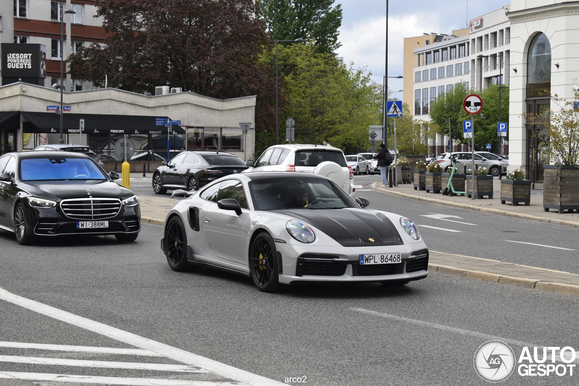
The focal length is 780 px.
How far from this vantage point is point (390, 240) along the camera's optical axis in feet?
26.2

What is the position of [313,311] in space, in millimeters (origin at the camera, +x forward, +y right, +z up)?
(7176, 217, -1089)

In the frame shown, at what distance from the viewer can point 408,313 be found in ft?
23.2

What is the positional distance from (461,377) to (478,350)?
0.73m

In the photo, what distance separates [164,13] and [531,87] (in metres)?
32.1

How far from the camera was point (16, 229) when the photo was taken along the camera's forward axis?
501 inches

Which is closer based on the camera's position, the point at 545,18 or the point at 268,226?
the point at 268,226

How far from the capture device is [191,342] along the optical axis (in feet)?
19.3

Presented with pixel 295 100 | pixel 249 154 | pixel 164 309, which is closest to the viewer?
pixel 164 309

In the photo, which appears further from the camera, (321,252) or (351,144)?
(351,144)

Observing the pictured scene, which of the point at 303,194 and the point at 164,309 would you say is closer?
the point at 164,309

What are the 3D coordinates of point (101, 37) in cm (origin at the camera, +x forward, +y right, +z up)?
(7138, -1716, 1420)

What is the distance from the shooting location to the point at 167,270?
32.5 feet

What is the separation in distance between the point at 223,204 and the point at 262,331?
269cm

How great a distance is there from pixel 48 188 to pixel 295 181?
5.26 meters

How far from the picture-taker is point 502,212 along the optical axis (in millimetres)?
20188

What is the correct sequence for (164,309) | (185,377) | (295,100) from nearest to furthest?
1. (185,377)
2. (164,309)
3. (295,100)

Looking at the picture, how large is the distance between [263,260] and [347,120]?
64679 mm

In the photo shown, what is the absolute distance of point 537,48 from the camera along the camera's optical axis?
31641 millimetres

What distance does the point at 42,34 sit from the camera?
6788 cm

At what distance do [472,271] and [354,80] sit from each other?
70.2m

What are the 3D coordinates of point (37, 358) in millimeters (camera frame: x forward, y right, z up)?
(5320, -1714, -1129)

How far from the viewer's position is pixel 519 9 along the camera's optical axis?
3209cm
